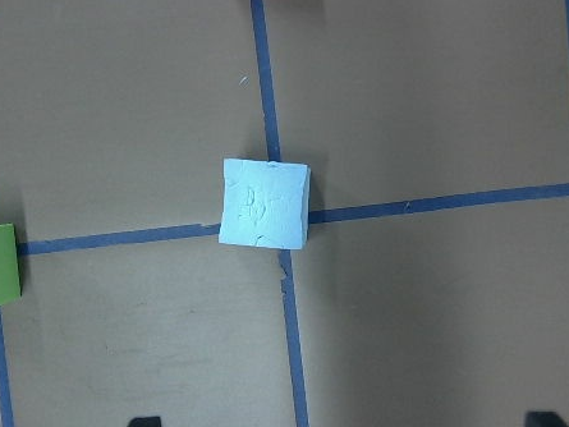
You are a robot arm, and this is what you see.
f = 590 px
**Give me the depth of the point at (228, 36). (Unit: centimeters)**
I'd estimate 46.7cm.

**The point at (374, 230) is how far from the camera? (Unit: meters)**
Approximately 0.465m.

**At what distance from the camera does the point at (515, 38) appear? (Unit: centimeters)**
Close to 45.5cm.

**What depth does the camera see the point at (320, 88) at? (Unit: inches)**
Close to 18.3in.

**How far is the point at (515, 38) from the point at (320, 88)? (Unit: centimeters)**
15.5cm or so.

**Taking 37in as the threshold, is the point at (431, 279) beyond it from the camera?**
No.

